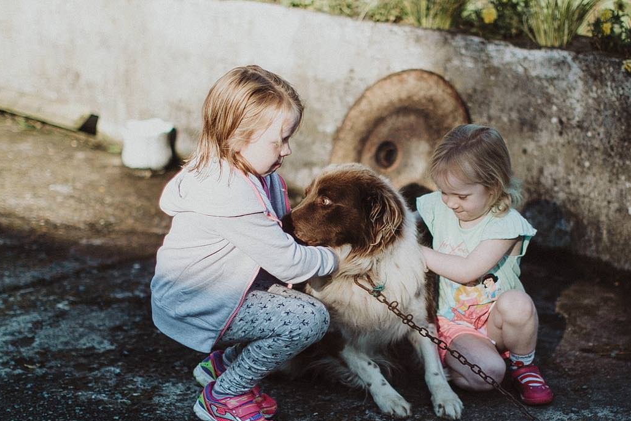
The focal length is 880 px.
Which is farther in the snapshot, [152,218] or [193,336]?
[152,218]

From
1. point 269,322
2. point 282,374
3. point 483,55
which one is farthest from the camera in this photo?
point 483,55

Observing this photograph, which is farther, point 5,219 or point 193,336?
point 5,219

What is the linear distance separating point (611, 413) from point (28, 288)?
301 cm

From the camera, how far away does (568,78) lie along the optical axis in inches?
189

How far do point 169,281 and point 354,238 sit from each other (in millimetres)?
701

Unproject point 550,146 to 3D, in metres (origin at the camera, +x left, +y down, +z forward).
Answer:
(-1.33, -0.36, 4.94)

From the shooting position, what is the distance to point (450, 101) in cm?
507

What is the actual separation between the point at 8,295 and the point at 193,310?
181 cm

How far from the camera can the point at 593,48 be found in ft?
15.8

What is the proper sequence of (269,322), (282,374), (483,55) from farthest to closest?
(483,55) > (282,374) > (269,322)

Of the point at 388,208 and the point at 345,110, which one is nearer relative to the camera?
the point at 388,208

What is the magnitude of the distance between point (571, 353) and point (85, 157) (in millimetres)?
4312

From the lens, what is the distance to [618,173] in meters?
4.68

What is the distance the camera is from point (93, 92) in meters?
7.27

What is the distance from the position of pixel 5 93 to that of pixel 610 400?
580cm

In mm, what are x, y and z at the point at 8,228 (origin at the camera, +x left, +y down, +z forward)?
(1880, 111, 5607)

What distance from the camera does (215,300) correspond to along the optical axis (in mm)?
3218

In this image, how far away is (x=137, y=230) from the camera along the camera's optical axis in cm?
563

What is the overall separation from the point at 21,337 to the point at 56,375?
1.47ft

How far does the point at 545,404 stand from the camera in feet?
11.6

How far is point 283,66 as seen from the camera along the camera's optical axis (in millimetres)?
6058

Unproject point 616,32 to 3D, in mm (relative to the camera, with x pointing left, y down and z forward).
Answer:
(-1642, -972, 4733)
